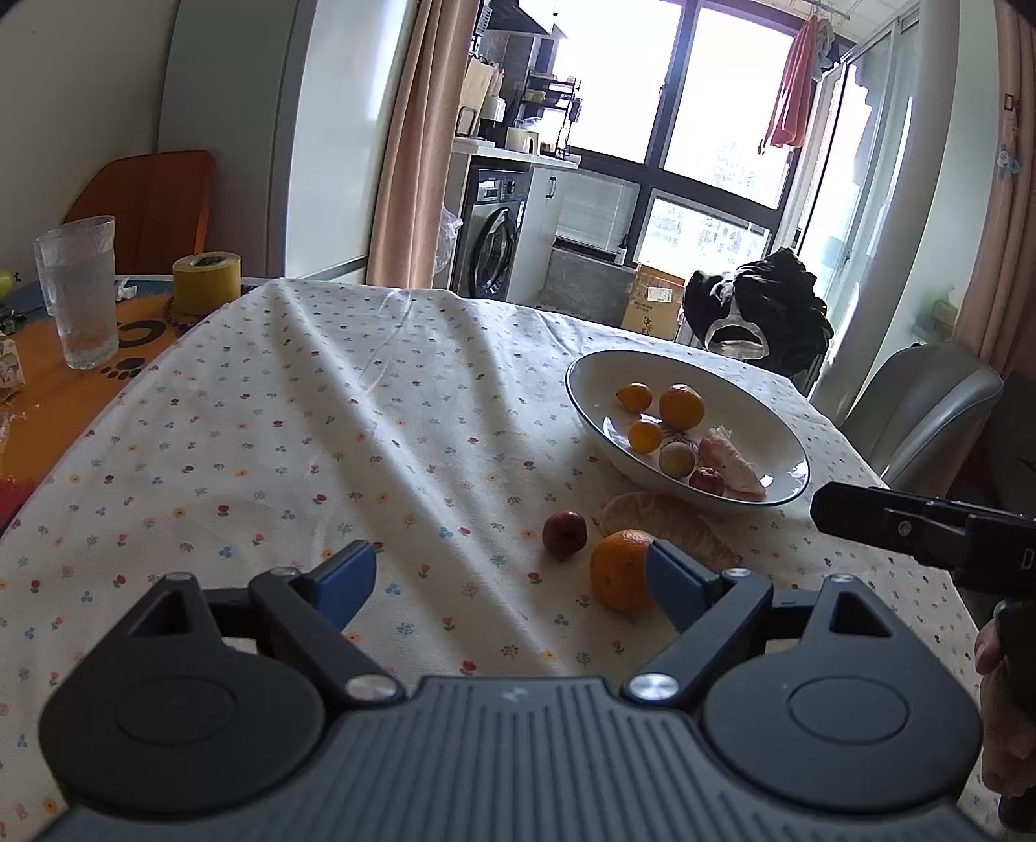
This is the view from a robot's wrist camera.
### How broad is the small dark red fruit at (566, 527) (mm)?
24 mm

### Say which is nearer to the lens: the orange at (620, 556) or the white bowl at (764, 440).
the orange

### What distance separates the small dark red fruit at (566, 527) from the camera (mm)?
254 mm

